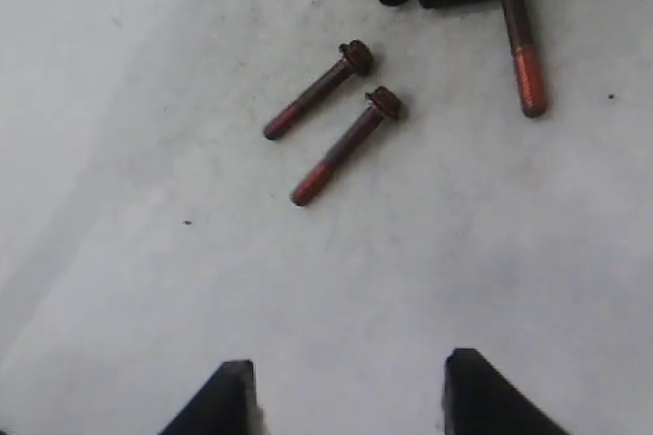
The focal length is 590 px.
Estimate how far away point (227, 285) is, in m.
0.328
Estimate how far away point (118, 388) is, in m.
0.354
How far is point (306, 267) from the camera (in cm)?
30.0
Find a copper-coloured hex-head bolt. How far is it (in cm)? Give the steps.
Pixel: (356, 61)
Edges: (275, 117), (369, 49)
Size in the image = sqrt((369 - 275)**2 + (117 - 49)**2) = 116 px
Physical size ~ 6.3 cm
Distance from the camera = focal length * physical size / size in the image = 590 * 6.3 / 116 = 32.0 cm
